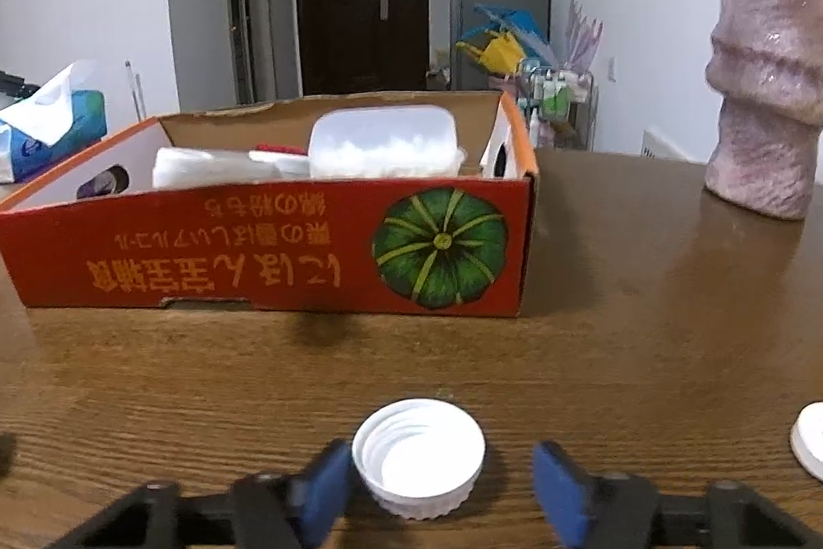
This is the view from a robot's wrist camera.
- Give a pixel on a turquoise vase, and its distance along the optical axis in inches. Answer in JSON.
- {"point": null, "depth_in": null}
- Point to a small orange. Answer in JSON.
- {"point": null}
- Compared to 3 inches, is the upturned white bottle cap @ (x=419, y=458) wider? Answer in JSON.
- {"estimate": false}
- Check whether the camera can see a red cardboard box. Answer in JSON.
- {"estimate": true}
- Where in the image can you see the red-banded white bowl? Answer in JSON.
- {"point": null}
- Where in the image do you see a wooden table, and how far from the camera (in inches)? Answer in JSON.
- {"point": [648, 317], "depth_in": 9.7}
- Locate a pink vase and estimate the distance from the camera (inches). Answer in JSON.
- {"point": [778, 85], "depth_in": 11.9}
